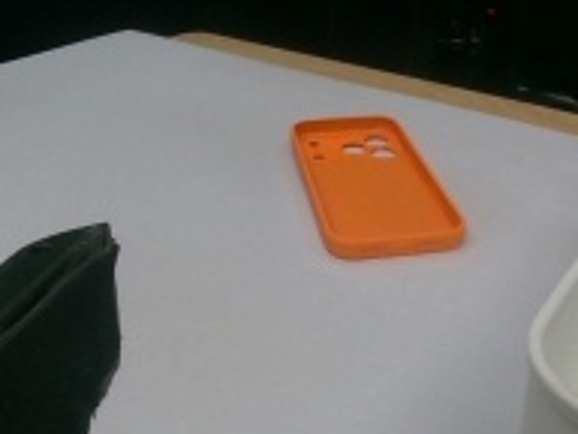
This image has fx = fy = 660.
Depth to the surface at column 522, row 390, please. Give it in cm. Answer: 25.0 cm.
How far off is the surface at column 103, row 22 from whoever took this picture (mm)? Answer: 1364 mm.
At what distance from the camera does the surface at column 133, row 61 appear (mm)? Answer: 614 mm.
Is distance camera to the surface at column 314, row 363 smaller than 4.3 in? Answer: No.
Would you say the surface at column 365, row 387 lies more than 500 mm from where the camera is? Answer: No.
